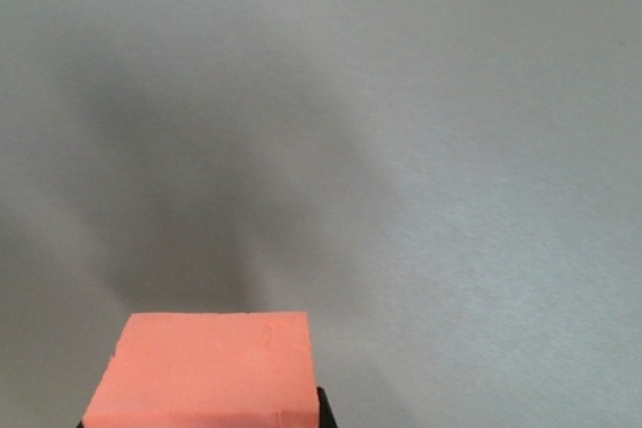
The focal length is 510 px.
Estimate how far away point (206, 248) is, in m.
0.271
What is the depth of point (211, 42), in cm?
25.8
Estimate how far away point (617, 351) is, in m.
0.240
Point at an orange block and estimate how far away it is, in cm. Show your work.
Pixel: (201, 419)
Edge pixels: (84, 425), (317, 425)
Size in the image = 317 - 84 = 233 px
True size ~ 5.7 cm
Depth = focal length * true size / size in the image = 510 * 5.7 / 233 = 12.5 cm
